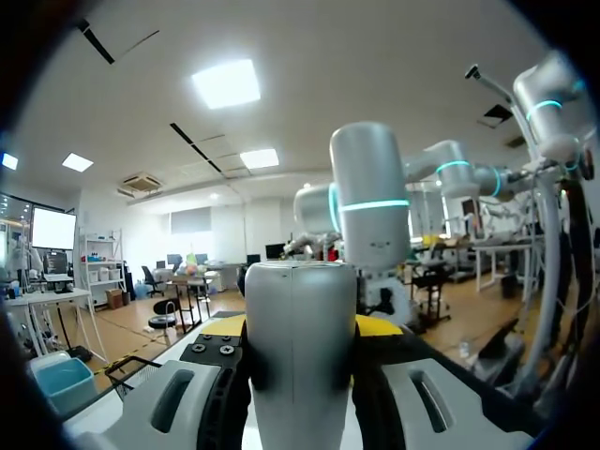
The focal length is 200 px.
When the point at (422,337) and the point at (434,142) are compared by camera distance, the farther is the point at (434,142).
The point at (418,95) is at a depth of 1.67 meters.
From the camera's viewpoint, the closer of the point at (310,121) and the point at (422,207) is the point at (310,121).
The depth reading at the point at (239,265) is 4.61 meters.
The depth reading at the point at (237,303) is 3.69 meters.
